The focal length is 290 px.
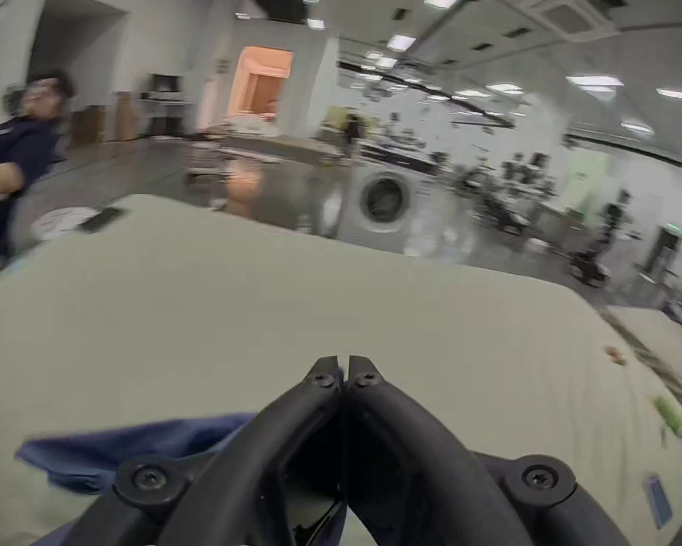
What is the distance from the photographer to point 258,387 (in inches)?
15.89

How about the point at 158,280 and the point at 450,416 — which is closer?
the point at 450,416

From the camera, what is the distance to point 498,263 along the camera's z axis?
295.2 cm

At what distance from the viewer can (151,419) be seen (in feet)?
0.961

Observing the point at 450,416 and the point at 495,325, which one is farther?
the point at 495,325

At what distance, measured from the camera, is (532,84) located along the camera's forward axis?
5.103 meters

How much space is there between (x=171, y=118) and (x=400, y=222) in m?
5.331

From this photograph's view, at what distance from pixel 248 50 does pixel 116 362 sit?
741.2 centimetres

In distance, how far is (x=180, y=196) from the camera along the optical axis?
2345 mm

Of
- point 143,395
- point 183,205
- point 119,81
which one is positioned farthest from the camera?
point 119,81

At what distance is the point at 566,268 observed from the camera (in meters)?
3.664

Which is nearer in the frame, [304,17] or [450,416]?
[450,416]

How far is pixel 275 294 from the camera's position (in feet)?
2.014

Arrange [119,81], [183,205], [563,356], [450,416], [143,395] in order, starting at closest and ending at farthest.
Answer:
[143,395] < [450,416] < [563,356] < [183,205] < [119,81]

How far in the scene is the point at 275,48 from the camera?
5063 millimetres

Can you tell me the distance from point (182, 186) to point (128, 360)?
2792 mm

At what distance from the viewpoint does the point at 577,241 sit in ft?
13.810

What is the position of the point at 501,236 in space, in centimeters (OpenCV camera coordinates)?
(271.2, -55.4, 428.8)

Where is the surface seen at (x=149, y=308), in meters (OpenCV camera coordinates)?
(-0.354, 0.076, 0.452)

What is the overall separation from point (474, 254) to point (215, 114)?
6309 mm

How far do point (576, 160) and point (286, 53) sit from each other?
6.798 meters

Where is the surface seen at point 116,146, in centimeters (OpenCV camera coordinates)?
(-372.0, -193.1, 339.1)

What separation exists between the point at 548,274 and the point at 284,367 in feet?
12.891
